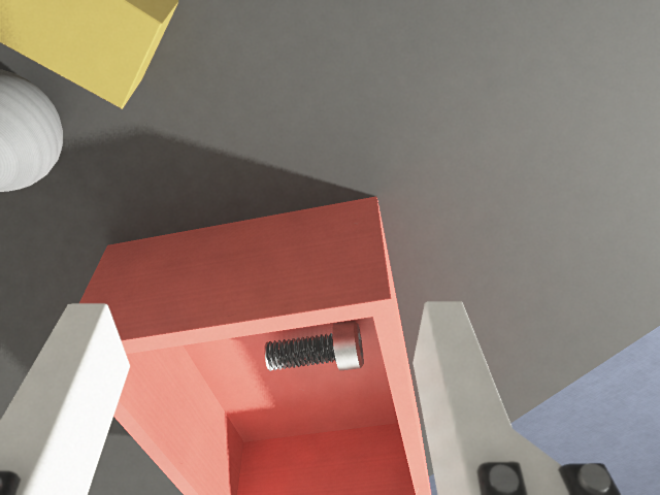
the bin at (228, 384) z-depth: 0.314 m
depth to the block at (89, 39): 0.159 m
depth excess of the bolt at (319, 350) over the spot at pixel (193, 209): 0.036 m
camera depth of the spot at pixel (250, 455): 0.350 m
